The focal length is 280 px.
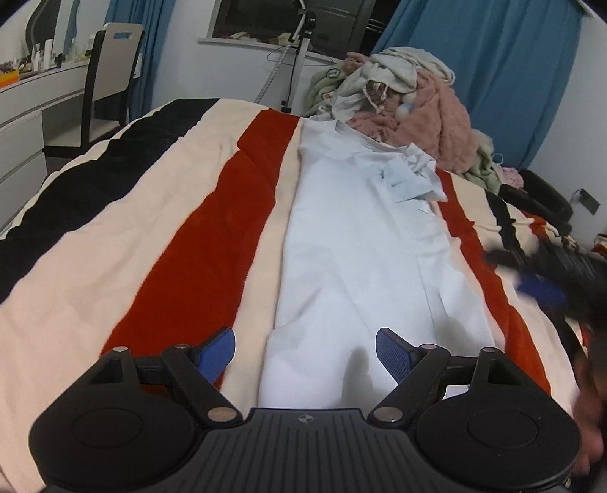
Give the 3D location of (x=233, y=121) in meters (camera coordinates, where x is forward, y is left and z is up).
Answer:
(0.488, 0.143, 0.278)

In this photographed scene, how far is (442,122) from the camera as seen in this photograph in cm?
100.0

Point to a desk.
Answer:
[34,99]

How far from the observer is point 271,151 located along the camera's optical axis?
0.444 m

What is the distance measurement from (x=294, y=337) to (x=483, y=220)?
555mm

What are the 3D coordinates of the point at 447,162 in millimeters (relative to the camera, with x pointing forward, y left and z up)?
(1097, -624, 461)

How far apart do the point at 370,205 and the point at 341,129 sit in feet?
0.908

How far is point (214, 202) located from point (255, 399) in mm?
215

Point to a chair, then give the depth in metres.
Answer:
[110, 72], 0.750 metres

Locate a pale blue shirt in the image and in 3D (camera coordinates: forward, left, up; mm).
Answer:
(360,243), at (304, -58, 24)

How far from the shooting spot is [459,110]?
103.1cm

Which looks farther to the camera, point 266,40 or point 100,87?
point 266,40

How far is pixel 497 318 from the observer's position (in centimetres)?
30.6

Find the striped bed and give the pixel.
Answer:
[152, 235]

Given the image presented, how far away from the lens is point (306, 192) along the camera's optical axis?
0.347 meters

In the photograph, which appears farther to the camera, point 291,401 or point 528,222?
point 528,222

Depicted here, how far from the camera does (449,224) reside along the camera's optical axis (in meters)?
0.468

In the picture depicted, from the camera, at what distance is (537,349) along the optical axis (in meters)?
0.293

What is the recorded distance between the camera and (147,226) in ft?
0.786

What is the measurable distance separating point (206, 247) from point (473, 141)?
134.2cm

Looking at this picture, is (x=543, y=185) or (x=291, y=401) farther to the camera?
(x=543, y=185)
